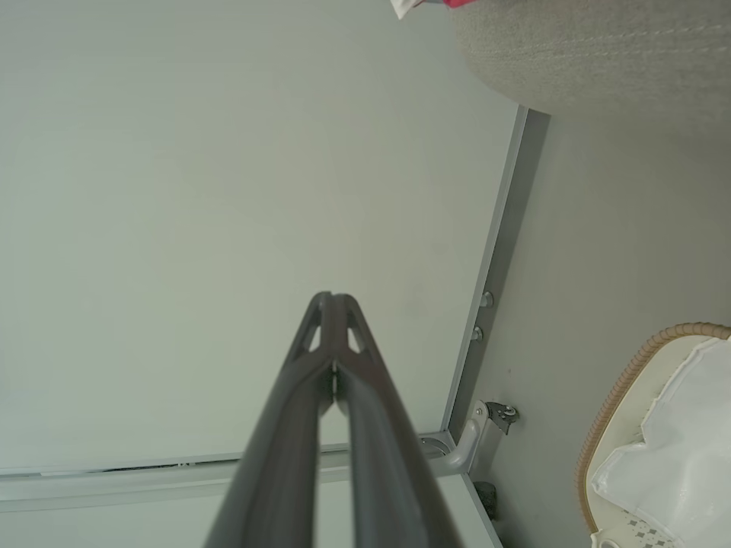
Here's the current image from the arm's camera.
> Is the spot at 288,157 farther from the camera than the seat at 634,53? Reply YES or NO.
YES.
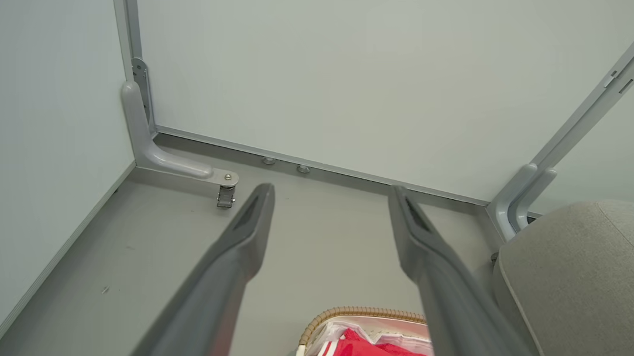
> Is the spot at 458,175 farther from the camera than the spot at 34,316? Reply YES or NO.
YES.
